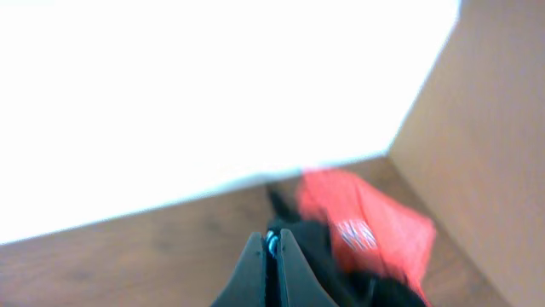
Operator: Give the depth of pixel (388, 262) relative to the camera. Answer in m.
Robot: 0.501 m
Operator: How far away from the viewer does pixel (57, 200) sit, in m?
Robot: 0.453 m
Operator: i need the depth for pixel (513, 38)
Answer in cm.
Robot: 40.0 cm
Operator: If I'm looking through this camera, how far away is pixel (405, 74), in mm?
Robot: 525 mm
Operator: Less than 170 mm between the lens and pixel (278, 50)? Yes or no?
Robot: no
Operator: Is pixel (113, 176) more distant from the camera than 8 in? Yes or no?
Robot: yes
